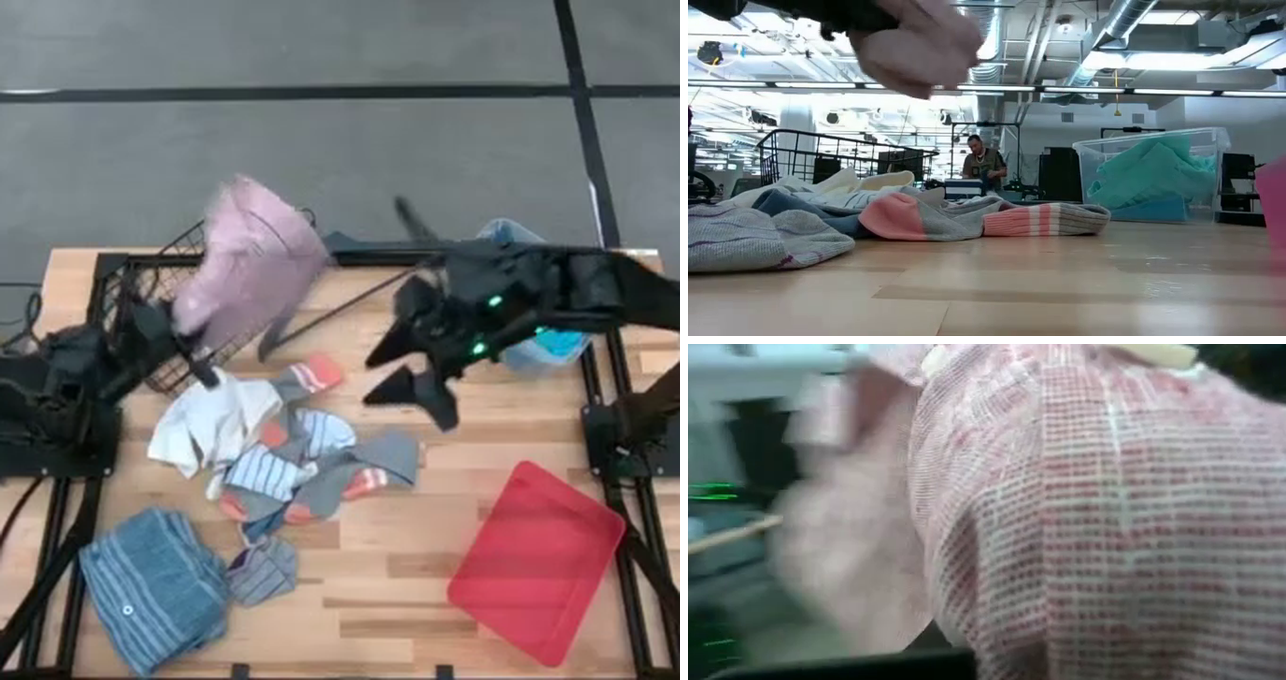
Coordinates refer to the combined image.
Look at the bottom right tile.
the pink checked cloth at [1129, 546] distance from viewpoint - 2.3 inches
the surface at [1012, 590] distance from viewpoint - 2.5 inches
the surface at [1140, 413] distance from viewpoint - 2.6 inches
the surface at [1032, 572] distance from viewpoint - 2.4 inches
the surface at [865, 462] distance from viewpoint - 5.2 inches
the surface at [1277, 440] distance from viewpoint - 2.5 inches
